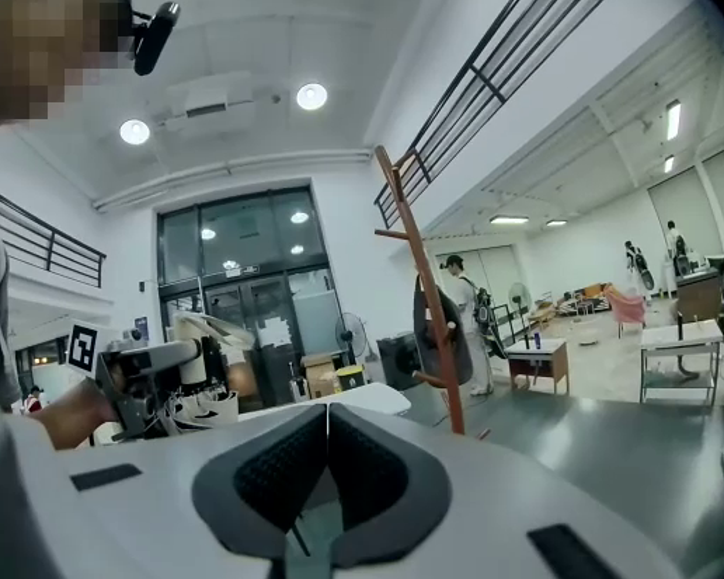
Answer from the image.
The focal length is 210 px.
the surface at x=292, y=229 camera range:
4.2 m
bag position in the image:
x=427, y=318
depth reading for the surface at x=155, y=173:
2.9 m
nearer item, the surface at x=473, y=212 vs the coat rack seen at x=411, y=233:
The coat rack seen at x=411, y=233
